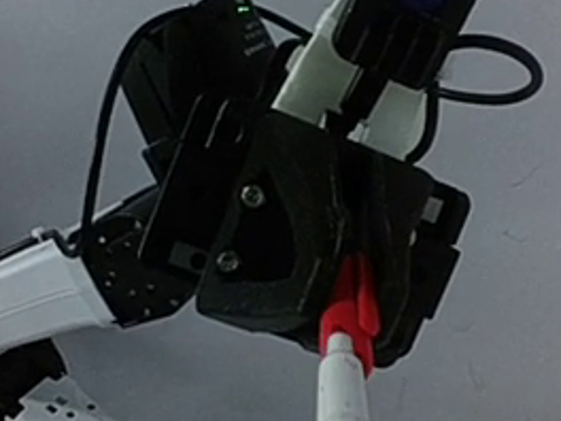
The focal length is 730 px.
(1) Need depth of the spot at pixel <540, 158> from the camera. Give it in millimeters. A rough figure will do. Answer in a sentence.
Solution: The spot at pixel <540, 158> is at a depth of 565 millimeters.
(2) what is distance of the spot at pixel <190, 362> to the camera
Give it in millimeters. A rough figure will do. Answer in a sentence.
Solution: Measured from the camera, the spot at pixel <190, 362> is 635 millimeters away.
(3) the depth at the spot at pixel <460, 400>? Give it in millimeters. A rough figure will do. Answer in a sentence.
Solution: From the viewpoint of this photo, the spot at pixel <460, 400> is 626 millimeters away.
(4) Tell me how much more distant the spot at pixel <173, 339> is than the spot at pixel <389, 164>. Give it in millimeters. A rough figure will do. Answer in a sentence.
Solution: From the camera, the spot at pixel <173, 339> is more distant than the spot at pixel <389, 164> by 415 millimeters.
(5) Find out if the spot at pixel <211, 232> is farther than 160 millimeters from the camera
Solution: yes
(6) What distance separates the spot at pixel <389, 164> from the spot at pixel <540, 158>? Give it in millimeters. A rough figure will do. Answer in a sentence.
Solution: Between the spot at pixel <389, 164> and the spot at pixel <540, 158>, the distance is 393 millimeters.
